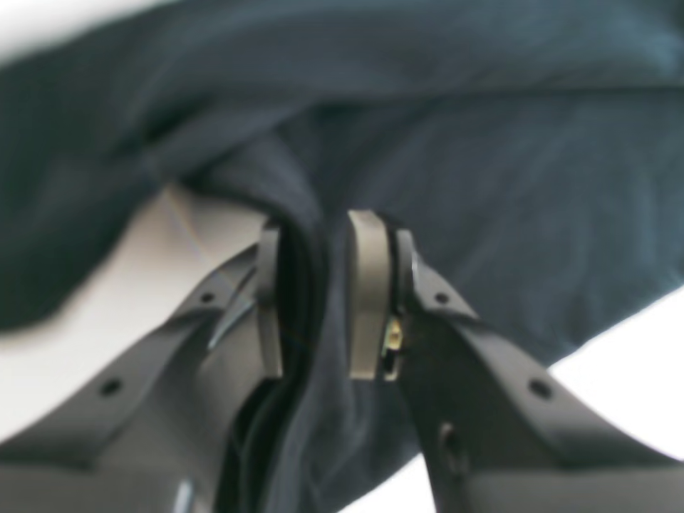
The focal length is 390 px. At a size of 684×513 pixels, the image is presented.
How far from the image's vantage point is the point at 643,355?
0.203 meters

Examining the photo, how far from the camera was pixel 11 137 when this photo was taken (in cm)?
11.0

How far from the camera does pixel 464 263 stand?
0.574 ft

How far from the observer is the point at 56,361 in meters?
0.124

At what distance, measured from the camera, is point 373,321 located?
9.4cm

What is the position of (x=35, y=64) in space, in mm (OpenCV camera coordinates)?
(-91, -57, 111)

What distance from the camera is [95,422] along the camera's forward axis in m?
0.052

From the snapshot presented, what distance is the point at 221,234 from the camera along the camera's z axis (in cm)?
13.4

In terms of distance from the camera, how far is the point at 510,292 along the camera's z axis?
0.591 ft

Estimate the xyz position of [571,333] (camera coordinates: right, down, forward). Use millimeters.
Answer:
(109, 37, 188)

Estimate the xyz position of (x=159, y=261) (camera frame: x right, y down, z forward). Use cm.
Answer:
(-6.1, 0.2, 12.7)

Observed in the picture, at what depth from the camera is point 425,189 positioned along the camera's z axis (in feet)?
0.555
